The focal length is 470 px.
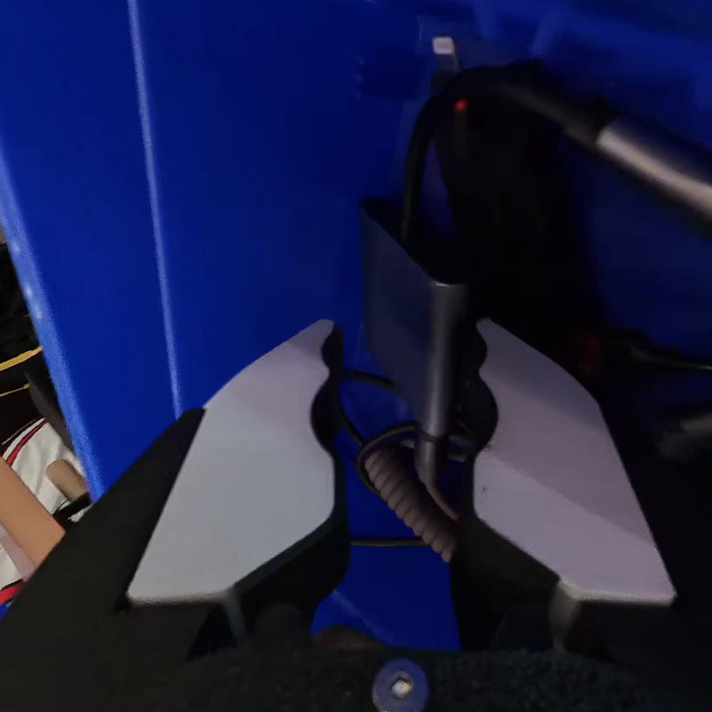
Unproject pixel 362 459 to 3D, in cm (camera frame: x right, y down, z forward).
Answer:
(0.4, 4.0, 18.7)

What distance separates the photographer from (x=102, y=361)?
0.122 metres

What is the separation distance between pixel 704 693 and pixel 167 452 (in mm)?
83

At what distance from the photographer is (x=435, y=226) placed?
14.7 centimetres

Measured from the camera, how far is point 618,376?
10.8 centimetres

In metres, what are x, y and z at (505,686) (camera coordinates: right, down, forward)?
(0.016, 0.034, 0.047)

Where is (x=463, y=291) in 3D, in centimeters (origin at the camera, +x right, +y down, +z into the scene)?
(2.7, -1.6, 11.4)

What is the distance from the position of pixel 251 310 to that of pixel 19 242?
0.184 feet

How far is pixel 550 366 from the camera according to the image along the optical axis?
101 millimetres

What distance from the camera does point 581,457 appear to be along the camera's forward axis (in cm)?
7.8

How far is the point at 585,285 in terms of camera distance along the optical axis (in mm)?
125

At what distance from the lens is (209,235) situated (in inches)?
4.67

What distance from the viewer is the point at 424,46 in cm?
12.7

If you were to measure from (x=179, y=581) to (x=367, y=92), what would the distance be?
0.120 metres

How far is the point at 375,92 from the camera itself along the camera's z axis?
0.129 metres
